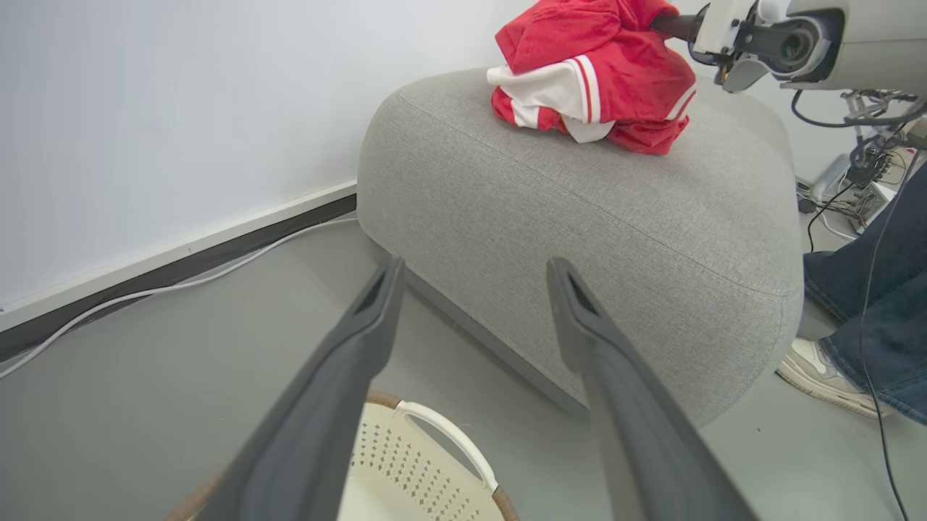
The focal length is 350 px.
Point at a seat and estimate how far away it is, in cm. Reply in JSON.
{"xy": [580, 217], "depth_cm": 33.4}
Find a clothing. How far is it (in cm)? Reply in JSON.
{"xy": [609, 71], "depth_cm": 31.9}
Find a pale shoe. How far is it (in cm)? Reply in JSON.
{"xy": [818, 366], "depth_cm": 57.8}
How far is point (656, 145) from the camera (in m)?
0.365
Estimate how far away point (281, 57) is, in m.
0.445
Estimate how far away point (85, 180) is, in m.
0.351
